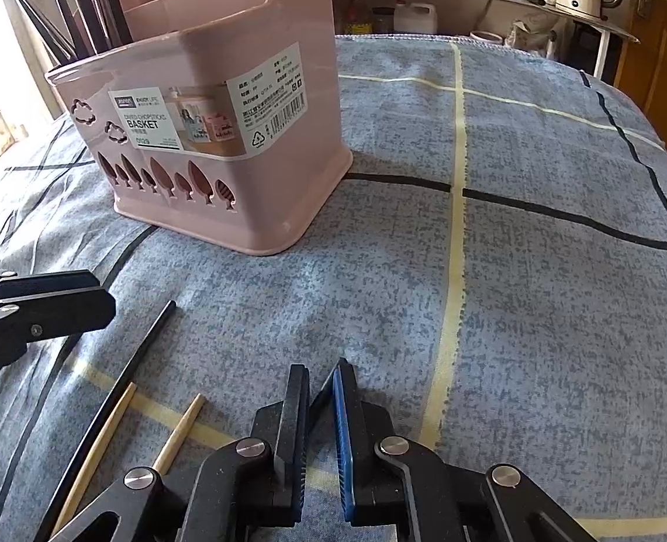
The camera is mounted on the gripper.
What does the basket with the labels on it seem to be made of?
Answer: It seems to be made of smooth, moulded plastic.
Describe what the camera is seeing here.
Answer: Black gripper jaws reach over a table covered in a blue-grey cloth with yellow and black lines, with a pink basket and some thin black and wooden sticks nearby.
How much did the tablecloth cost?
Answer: The photo can't tell me that.
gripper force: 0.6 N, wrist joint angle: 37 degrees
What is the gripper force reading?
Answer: 0.6 N
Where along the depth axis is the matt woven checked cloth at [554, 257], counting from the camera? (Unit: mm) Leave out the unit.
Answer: 150
